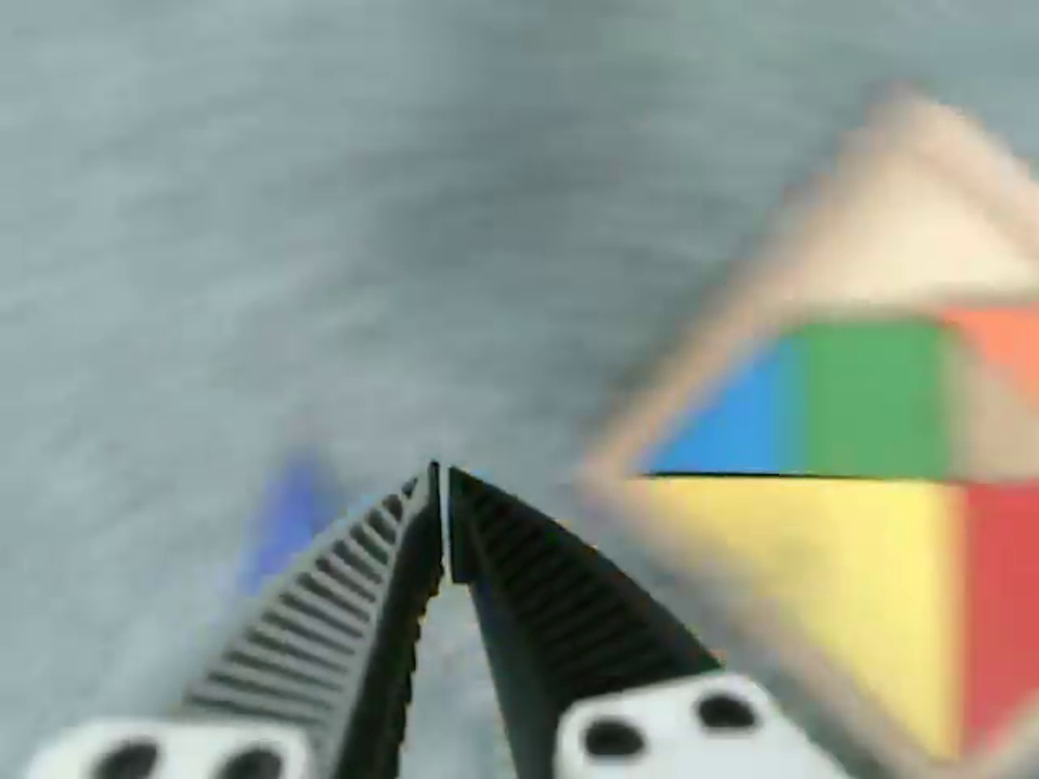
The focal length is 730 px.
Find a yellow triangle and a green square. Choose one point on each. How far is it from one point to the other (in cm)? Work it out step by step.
Yellow triangle: at (853, 555), depth ≈ 17.1 cm
Green square: at (874, 374), depth ≈ 16.6 cm
Difference across the image ≈ 4.2 cm
Depth difference = 17.1 - 16.6 = 0.5 cm
Distance = sqrt(difference across the image^2 + depth difference^2) = sqrt(4.2^2 + 0.5^2) = 4.2 cm
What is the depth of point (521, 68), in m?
0.176
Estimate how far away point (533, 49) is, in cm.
17.5
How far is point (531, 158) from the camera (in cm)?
17.9
